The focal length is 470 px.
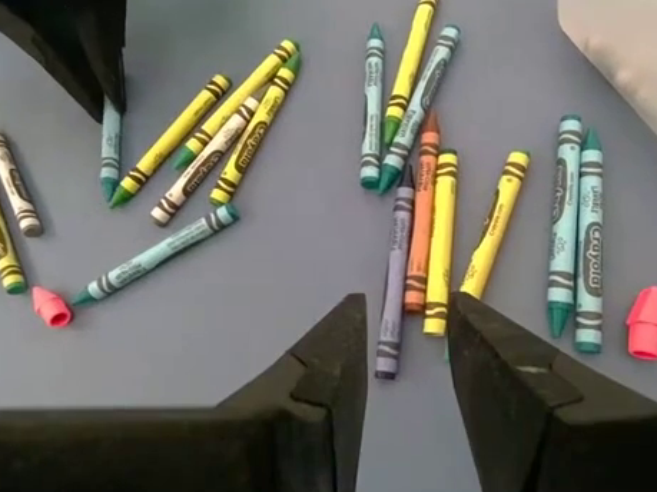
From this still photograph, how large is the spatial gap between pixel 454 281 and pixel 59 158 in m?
0.23

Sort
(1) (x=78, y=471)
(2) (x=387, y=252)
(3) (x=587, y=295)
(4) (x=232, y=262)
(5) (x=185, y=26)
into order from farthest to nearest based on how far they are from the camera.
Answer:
(5) (x=185, y=26) → (4) (x=232, y=262) → (2) (x=387, y=252) → (3) (x=587, y=295) → (1) (x=78, y=471)

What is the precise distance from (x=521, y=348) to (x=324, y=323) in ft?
0.12

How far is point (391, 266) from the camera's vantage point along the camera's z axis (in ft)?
0.62

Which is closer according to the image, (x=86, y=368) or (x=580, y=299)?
(x=580, y=299)

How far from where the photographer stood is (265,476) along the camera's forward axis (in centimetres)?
3.7

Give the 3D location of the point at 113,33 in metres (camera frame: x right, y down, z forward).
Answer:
(-0.113, -0.113, 0.253)

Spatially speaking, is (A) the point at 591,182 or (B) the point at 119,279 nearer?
(A) the point at 591,182

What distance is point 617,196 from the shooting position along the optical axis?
175 millimetres

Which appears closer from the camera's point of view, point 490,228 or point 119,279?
point 490,228

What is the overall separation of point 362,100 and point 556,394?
0.19m

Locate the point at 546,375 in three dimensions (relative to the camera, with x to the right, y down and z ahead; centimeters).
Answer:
(3.2, 1.9, 6.6)

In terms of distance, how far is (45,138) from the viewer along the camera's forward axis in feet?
0.94

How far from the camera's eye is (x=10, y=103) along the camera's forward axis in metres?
0.31

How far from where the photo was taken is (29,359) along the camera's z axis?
0.768 ft

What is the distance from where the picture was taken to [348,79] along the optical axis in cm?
23.4

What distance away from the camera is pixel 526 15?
0.21 m

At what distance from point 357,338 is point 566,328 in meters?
0.12

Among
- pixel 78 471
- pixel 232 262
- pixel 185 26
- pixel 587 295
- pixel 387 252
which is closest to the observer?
pixel 78 471

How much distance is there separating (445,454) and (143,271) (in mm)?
156

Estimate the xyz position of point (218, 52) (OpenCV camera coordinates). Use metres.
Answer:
(-0.062, -0.110, 0.267)

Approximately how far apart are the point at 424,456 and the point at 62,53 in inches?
10.06

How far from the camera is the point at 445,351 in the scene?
174mm
